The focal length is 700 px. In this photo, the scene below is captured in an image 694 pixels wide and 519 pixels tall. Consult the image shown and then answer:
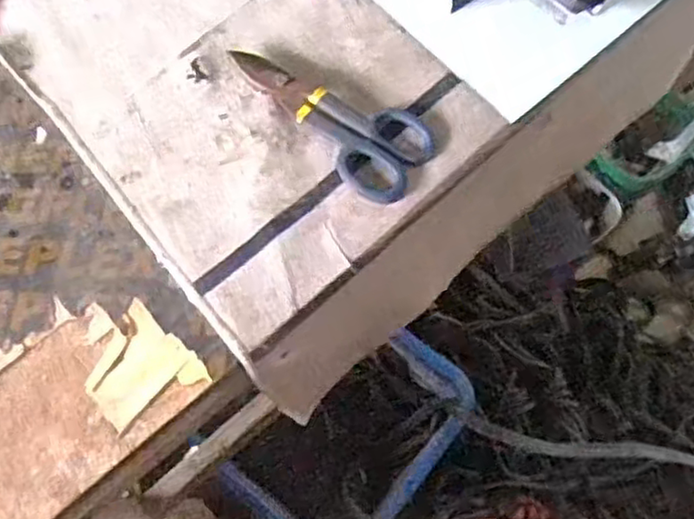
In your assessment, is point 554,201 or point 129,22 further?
point 554,201

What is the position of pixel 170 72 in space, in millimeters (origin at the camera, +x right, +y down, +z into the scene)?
(-161, -170, 635)

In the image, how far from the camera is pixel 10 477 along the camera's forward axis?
51.8 centimetres

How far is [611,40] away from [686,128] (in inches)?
34.97

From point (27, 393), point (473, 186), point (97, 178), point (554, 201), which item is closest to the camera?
point (27, 393)

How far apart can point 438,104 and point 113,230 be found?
298 millimetres

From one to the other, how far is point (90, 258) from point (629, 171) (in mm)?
1110

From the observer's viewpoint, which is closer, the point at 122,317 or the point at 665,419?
the point at 122,317

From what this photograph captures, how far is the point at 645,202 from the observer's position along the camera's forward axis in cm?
139.2

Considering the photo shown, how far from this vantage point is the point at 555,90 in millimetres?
601

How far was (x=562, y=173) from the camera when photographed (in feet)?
2.646

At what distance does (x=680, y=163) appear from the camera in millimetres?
1411

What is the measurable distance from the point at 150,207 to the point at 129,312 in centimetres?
9.2

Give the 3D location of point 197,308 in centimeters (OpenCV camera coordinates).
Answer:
(-11.9, 3.9, 55.6)

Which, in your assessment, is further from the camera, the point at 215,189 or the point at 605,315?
the point at 605,315

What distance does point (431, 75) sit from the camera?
617 millimetres

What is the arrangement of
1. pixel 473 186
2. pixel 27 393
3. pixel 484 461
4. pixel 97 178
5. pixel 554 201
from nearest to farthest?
pixel 27 393, pixel 97 178, pixel 473 186, pixel 484 461, pixel 554 201

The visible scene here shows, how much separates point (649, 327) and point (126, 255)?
1.077 metres

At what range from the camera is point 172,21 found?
2.155ft

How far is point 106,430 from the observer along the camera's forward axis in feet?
1.726

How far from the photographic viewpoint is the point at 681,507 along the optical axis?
121.8 centimetres

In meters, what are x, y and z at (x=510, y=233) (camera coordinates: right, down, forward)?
(0.301, -0.048, 1.288)

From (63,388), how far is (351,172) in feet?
0.939
